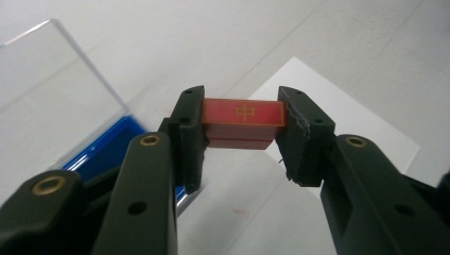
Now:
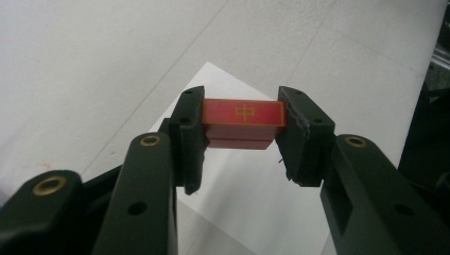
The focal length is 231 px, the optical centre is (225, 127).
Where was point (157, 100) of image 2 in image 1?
[253, 79]
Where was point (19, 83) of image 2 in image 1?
[152, 52]
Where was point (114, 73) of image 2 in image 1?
[220, 55]
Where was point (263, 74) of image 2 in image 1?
[338, 73]
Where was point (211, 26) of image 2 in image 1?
[298, 30]
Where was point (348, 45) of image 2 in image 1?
[413, 60]
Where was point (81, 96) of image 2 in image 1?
[195, 67]
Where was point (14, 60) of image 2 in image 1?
[149, 35]
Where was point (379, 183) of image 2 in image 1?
on the gripper
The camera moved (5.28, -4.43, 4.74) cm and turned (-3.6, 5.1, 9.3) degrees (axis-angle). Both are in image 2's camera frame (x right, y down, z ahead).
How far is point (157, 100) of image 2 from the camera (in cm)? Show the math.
Same point in image 1: (253, 79)
Lens distortion: small
Without the rotation = (253, 79) rotated by (3.6, -5.1, -9.3) degrees = (223, 62)
Parallax in x = 223 - 157 = 66 px
Pixels from centre = 223 - 225 = -2 px
Depth = (focal length * move right - pixels from centre * move ahead) / parallax = (231 * 5.28 - (-2) * 4.74) / 66 = (1219.68 - (-9.48)) / 66 = 1229.16 / 66 = 18.6 cm
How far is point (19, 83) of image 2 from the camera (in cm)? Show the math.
Same point in image 1: (152, 52)
Lens distortion: small
Without the rotation = (152, 52) rotated by (3.6, -5.1, -9.3) degrees = (114, 48)
Parallax in x = 114 - 19 = 95 px
Pixels from centre = 114 - 225 = -111 px
Depth = (focal length * move right - pixels from centre * move ahead) / parallax = (231 * 5.28 - (-111) * 4.74) / 95 = (1219.68 - (-526.14)) / 95 = 1745.82 / 95 = 18.4 cm
